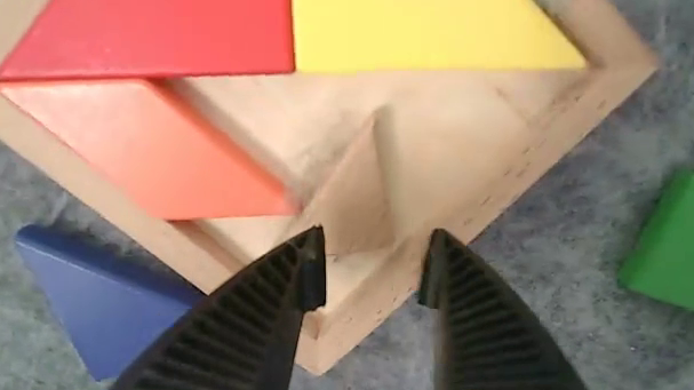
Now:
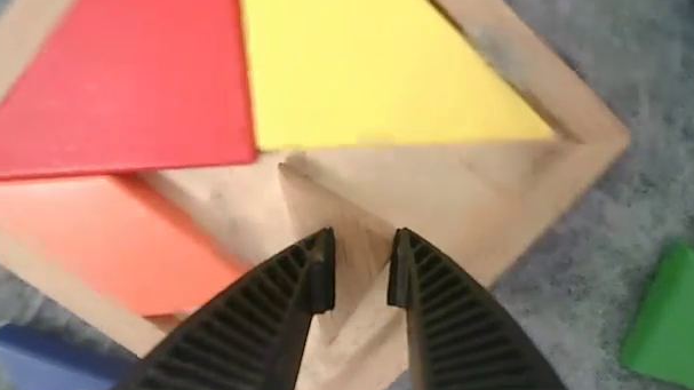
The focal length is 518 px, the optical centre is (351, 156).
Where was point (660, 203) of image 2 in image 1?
[668, 129]
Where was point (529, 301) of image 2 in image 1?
[534, 221]
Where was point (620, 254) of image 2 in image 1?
[625, 178]
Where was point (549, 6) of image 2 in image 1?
out of view
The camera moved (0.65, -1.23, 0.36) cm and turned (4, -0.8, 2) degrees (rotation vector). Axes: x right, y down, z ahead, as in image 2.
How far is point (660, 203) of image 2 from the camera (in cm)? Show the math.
Match in image 1: (668, 129)
Lens distortion: small
Corrected for the turn = (668, 129) rotated by (-4, 0.8, -2) degrees = (677, 154)
Shift in y = 154 - 203 = -49 px
Pixels from centre = 154 - 156 = -2 px
Depth = (focal length * move down - pixels from centre * move ahead) / shift = (518 * (-1.23) - (-2) * 0.36) / (-49) = (-637.14 - (-0.72)) / (-49) = -636.42 / (-49) = 13.0 cm
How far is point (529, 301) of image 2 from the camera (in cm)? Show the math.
Match in image 1: (534, 221)
Lens distortion: small
Corrected for the turn = (534, 221) rotated by (-4, 0.8, -2) degrees = (547, 252)
Shift in y = 252 - 301 = -49 px
Pixels from centre = 252 - 156 = 96 px
Depth = (focal length * move down - pixels from centre * move ahead) / shift = (518 * (-1.23) - 96 * 0.36) / (-49) = (-637.14 - 34.56) / (-49) = -671.7 / (-49) = 13.7 cm
